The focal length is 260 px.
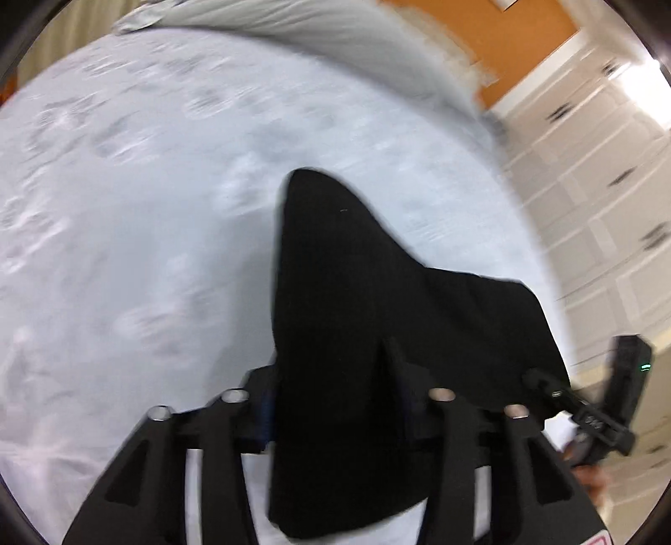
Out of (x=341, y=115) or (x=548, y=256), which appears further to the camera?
(x=548, y=256)

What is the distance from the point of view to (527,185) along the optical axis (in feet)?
4.703

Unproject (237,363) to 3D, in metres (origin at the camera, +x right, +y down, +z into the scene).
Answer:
(-0.066, 0.054, 0.158)

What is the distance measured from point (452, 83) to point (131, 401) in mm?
1217

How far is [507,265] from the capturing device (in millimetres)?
486

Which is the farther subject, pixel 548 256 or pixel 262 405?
pixel 548 256

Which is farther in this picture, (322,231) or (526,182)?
(526,182)

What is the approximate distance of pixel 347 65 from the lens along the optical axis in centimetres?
61.4

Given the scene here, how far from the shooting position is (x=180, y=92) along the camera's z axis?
0.238 m

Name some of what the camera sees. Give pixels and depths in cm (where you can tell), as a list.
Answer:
- grey duvet (314, 24)
- white embossed bedspread (126, 210): 15.3 cm

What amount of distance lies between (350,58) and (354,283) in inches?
32.62

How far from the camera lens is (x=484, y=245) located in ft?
1.486

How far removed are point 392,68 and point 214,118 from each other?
0.702m

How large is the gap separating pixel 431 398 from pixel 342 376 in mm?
49

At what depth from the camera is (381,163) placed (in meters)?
0.378

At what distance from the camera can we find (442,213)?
1.335 ft

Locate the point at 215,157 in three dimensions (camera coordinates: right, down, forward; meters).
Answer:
(-0.124, -0.127, 0.223)

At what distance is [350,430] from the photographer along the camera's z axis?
0.103 m
